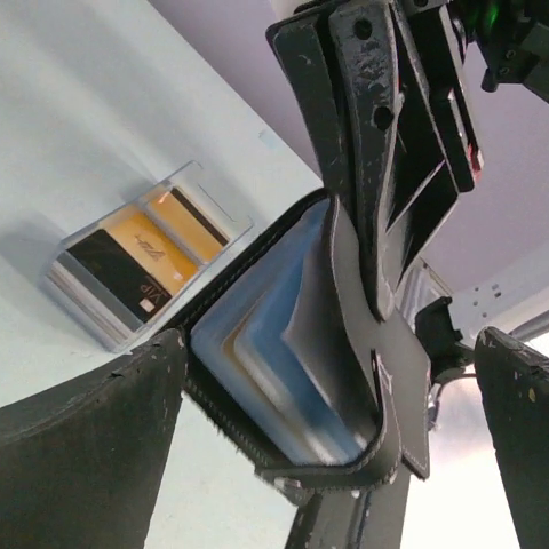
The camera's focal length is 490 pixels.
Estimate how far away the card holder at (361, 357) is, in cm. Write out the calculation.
True size: about 8.6 cm
Edges: (240, 255), (370, 488)
Size in the image = sqrt((370 - 240)^2 + (488 - 255)^2) = 267 px
Distance = focal length * true size / size in the image = 490 * 8.6 / 267 = 15.8 cm
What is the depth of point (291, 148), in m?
0.850
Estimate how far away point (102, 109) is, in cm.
55.3
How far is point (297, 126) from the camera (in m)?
0.834
